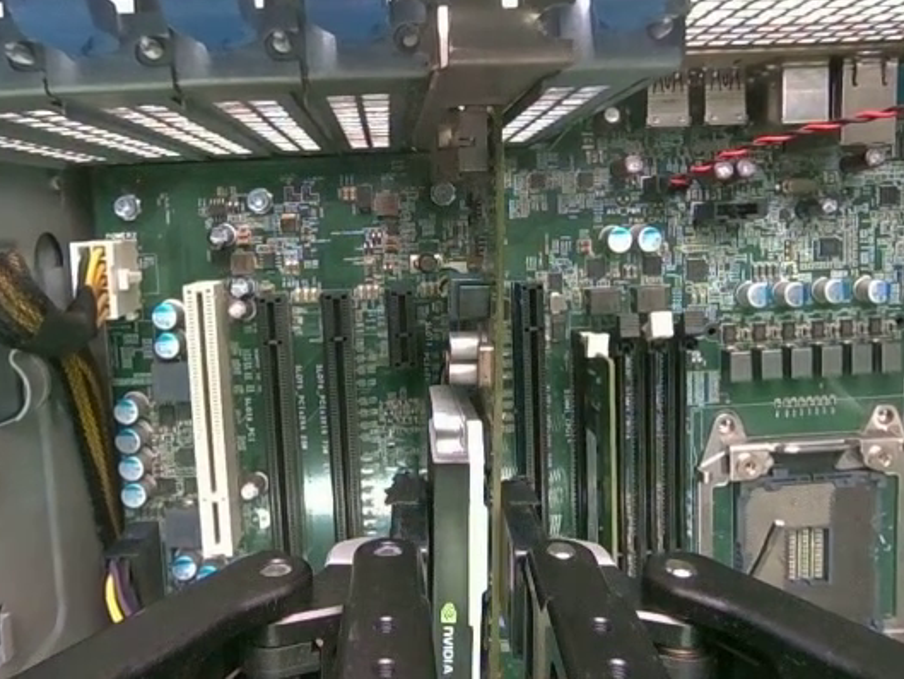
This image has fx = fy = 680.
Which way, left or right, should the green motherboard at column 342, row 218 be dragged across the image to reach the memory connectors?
right
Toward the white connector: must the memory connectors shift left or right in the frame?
left
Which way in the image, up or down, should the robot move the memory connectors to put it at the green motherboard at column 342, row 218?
up
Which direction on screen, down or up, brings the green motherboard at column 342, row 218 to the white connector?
down
